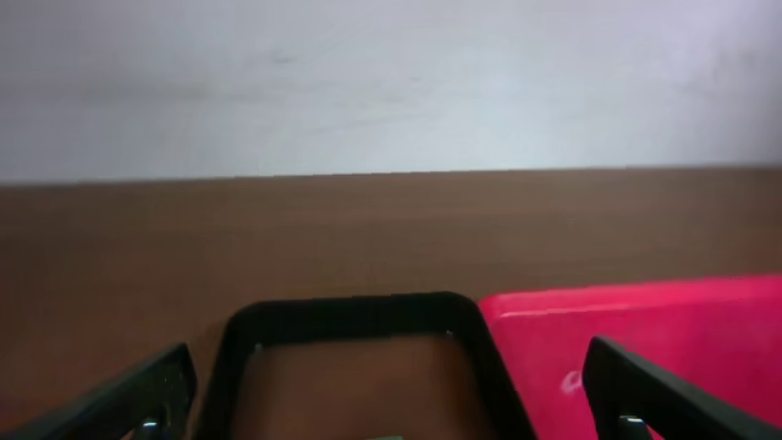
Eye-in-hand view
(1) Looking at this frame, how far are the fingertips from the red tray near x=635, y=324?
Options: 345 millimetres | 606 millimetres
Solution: 345 millimetres
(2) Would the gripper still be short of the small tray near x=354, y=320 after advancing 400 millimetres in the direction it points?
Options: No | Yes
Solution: No
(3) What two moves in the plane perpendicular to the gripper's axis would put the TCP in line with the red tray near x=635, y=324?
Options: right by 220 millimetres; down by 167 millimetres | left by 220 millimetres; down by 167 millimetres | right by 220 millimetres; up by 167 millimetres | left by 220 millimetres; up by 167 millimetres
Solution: right by 220 millimetres; down by 167 millimetres
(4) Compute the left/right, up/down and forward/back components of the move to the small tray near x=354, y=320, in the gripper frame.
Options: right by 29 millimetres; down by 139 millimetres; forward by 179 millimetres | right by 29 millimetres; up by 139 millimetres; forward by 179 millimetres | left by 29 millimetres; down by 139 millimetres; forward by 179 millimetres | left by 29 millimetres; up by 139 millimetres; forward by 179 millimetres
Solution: left by 29 millimetres; down by 139 millimetres; forward by 179 millimetres
